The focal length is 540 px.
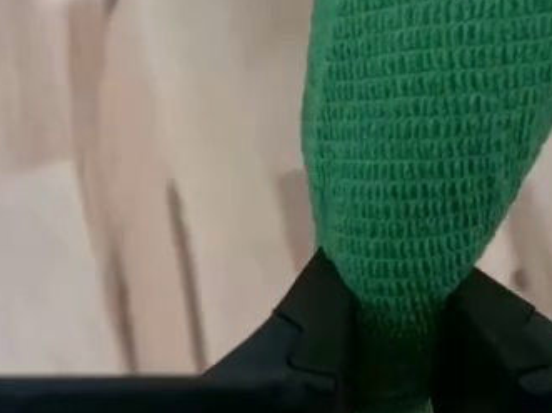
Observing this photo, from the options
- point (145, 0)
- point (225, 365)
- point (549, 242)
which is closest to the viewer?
point (225, 365)

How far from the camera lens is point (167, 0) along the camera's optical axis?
251 millimetres

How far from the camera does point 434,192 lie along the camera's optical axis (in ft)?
0.240

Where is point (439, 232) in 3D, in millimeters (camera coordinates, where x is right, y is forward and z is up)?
(23, 75, -4)

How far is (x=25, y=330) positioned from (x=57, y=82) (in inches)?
4.53

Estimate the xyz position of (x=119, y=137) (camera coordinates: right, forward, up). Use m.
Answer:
(-0.071, 0.255, 0.032)

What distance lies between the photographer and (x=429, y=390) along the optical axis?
88mm

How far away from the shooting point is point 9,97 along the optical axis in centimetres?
26.3

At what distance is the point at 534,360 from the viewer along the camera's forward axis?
0.060 meters

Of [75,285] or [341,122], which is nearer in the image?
[341,122]

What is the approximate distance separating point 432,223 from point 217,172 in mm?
180

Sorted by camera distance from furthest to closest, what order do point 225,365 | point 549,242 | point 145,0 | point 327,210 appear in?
point 145,0 > point 549,242 > point 327,210 > point 225,365

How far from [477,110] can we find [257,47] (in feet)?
0.617

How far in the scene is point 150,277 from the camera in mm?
253

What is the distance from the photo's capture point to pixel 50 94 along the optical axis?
0.852 ft

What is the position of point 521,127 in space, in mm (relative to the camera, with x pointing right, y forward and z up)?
(34, 71, 11)

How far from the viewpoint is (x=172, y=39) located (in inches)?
9.86

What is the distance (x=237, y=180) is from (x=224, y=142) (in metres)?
0.018

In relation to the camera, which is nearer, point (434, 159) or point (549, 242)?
point (434, 159)

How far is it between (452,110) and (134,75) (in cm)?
20.9

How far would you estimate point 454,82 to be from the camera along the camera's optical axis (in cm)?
6.8

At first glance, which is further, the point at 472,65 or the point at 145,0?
the point at 145,0

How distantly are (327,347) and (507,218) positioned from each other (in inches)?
7.39
